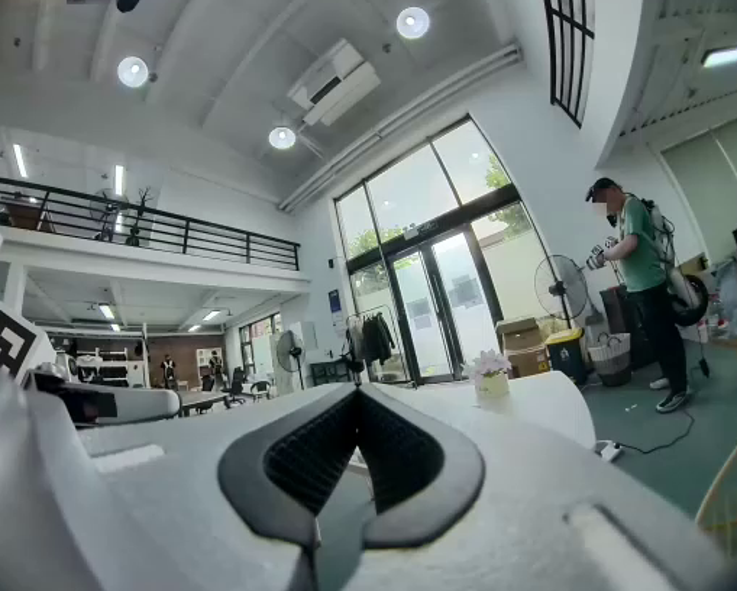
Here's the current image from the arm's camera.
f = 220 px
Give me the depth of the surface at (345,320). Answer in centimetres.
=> Roughly 427.5 centimetres.
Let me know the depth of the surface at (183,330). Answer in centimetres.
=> Roughly 624.9 centimetres.
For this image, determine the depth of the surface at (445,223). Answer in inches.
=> Roughly 135.7 inches.
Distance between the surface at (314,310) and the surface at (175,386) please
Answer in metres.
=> Roughly 5.921 metres.
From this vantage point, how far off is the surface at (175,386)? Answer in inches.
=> Roughly 221.0 inches.
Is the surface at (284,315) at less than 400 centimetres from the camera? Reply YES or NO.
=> NO.
